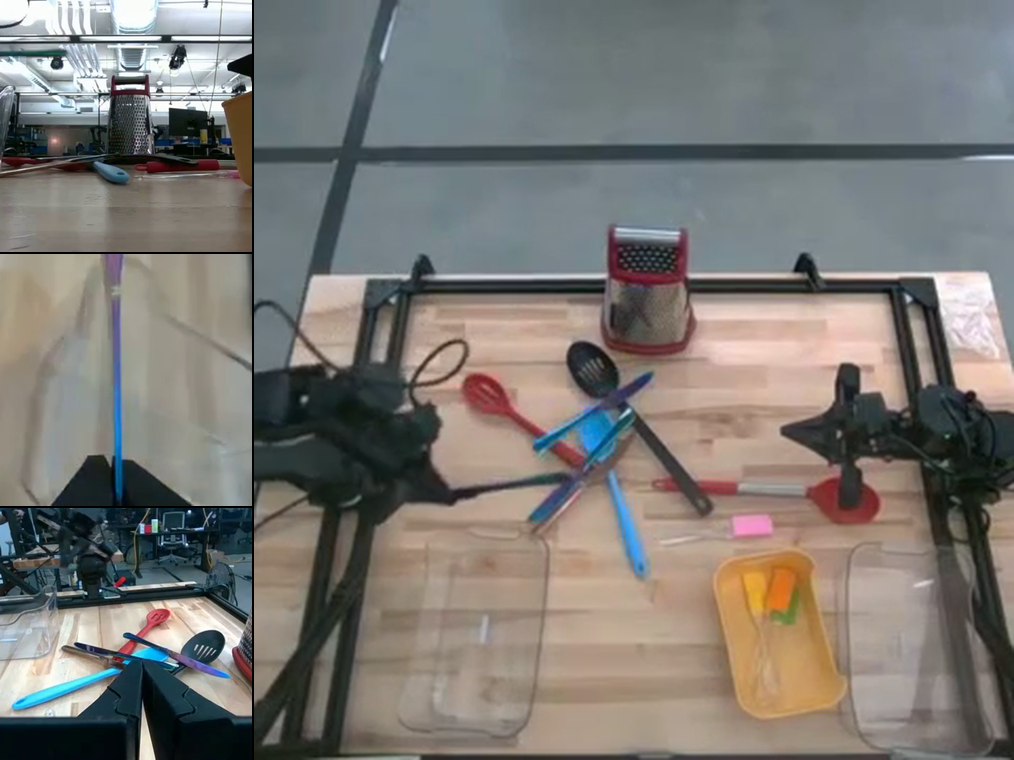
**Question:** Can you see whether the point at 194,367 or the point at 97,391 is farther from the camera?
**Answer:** The point at 194,367

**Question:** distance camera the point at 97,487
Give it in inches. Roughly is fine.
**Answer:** 3 in

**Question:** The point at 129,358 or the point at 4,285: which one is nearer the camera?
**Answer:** The point at 4,285

